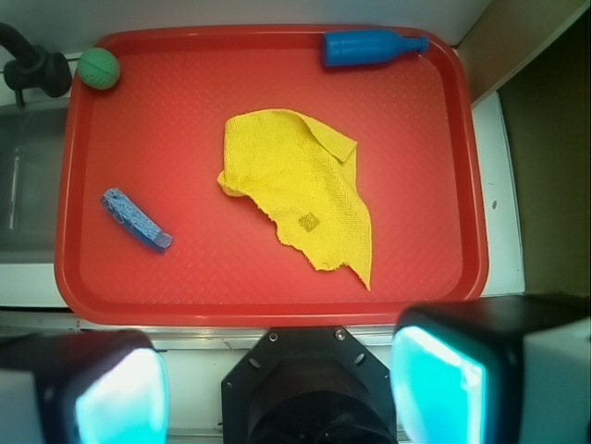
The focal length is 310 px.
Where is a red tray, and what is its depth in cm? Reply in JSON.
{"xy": [269, 310], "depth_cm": 27.4}
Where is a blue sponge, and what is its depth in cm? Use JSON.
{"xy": [136, 220], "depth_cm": 26.4}
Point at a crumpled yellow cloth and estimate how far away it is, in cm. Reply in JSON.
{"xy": [300, 190], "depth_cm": 28.4}
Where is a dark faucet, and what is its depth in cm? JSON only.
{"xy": [33, 67], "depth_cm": 27.9}
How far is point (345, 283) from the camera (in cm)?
28.5
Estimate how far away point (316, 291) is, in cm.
28.3
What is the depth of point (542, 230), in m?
0.275
